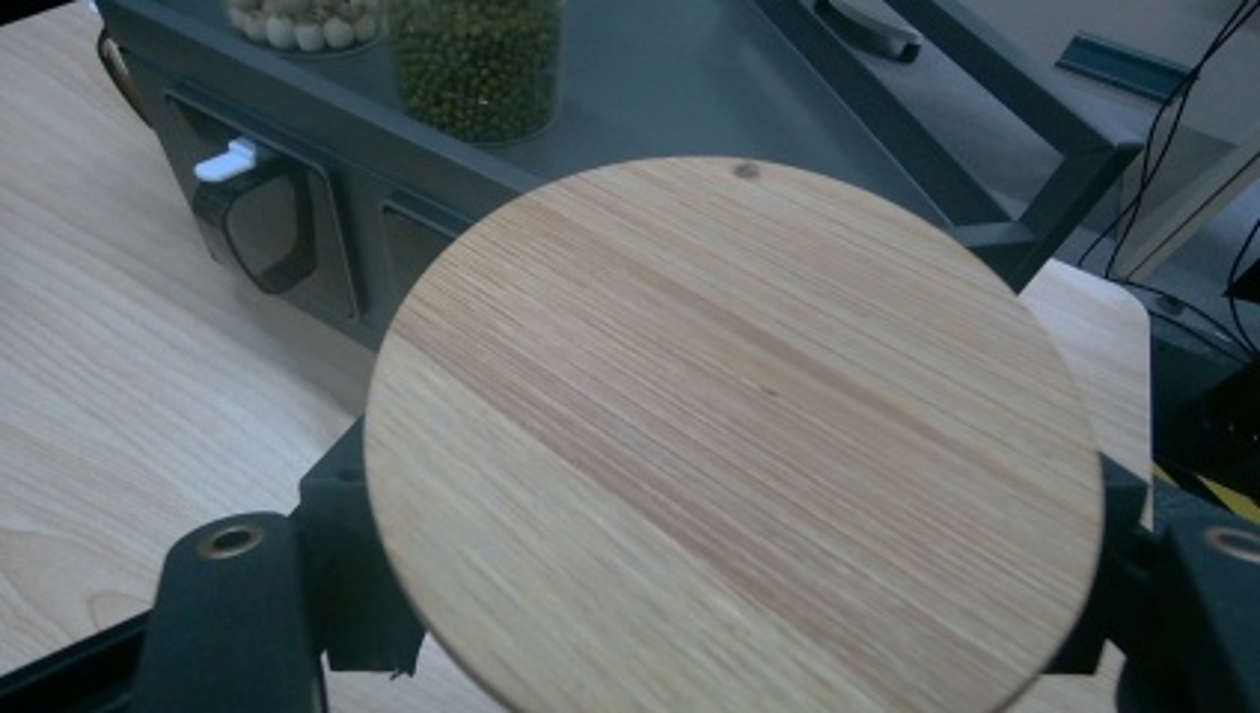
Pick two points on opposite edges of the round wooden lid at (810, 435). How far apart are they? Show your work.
True span ≈ 7.8 cm
Edge pixels: (367, 435), (1089, 435)
Span in pixels = 1089 − 367 = 722 px
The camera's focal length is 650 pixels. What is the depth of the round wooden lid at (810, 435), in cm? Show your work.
Depth = focal length × true span / span in pixels = 650 × 7.8 / 722 = 7.0 cm
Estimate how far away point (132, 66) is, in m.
0.24
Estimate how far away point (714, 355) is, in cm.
7.5
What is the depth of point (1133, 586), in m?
0.07
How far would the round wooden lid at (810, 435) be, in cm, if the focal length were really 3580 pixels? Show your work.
Depth = focal length × true span / span in pixels = 3580 × 7.8 / 722 = 38.7 cm
